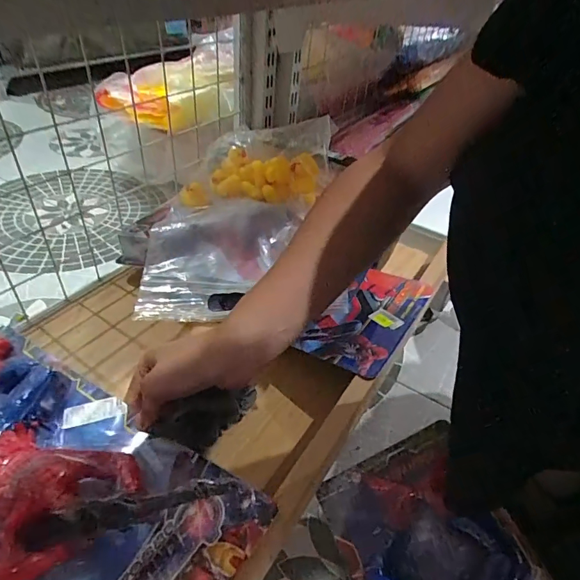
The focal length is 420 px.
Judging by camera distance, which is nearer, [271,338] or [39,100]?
[271,338]

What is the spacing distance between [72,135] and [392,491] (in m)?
1.147

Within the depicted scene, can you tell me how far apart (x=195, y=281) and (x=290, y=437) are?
0.185m

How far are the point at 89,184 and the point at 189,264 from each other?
0.631m

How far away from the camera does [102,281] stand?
1.801 feet

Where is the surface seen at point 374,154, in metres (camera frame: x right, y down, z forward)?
(0.070, -0.113, 0.349)

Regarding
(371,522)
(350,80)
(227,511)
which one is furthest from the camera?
(350,80)

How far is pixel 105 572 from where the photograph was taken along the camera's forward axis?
27.5 cm

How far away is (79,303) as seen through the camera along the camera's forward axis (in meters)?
0.512

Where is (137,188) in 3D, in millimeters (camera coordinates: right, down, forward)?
(-324, -216, 892)

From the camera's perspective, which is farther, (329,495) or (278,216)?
(278,216)

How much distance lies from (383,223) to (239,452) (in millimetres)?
236

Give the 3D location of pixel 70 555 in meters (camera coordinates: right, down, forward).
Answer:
(-0.148, 0.179, 0.283)

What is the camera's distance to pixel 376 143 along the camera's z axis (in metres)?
0.771

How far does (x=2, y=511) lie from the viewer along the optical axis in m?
0.277

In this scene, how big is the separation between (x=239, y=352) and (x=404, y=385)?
34.1cm

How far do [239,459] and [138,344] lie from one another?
181 millimetres

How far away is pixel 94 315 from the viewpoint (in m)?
0.493

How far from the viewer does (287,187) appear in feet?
1.689

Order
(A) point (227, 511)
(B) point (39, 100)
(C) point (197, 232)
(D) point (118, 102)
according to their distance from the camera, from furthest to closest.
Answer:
(B) point (39, 100) → (D) point (118, 102) → (C) point (197, 232) → (A) point (227, 511)

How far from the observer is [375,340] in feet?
1.429

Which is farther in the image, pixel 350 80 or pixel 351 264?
pixel 350 80

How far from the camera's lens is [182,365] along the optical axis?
0.324 metres
